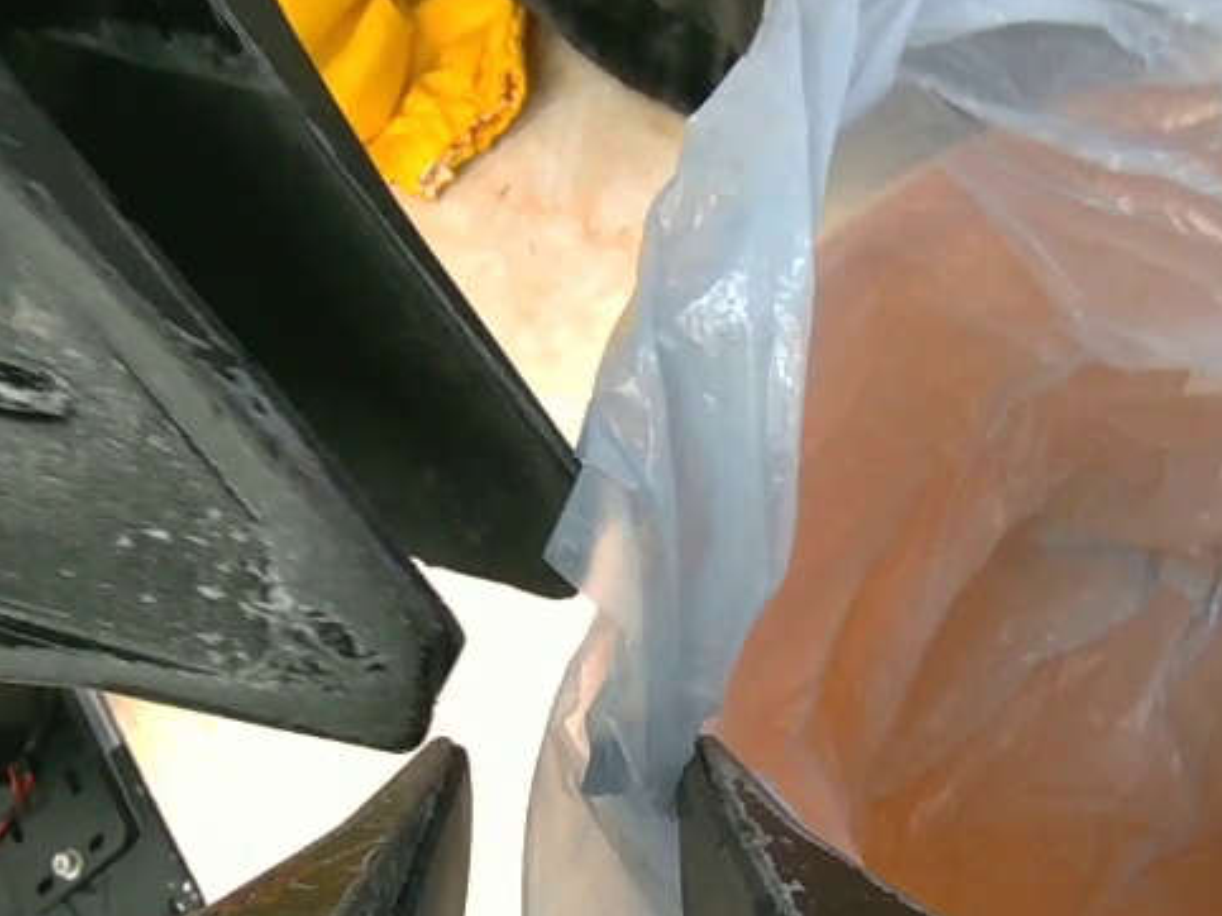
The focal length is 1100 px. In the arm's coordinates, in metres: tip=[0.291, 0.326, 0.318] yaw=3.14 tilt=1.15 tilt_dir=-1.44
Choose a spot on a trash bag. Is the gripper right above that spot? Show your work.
Trash bag: at (1119, 525)
Going straight down, the gripper lands at: (574, 757)
Gap right in the picture ≈ 0.096 m
Gap up in the picture ≈ 0.067 m
Picture right, in the arm's axes = (cos(yaw), sin(yaw)) = (cos(3.14), sin(3.14)) = (-1.000, 0.002)
Picture up, in the arm's axes = (-sin(yaw), cos(yaw)) = (-0.002, -1.000)
Move = gap right × picture right + gap up × picture up = 0.096 × (-1.000, 0.002) + 0.067 × (-0.002, -1.000) = (-0.096, -0.067) m
Target = tip + move = (0.291, 0.326) + (-0.096, -0.067) = (0.195, 0.259) m
Distance to move = √((-0.096)² + (-0.067)²) = 0.117 m
Lined up (within 0.02 m)? 0.117 ≥ 0.02, so no
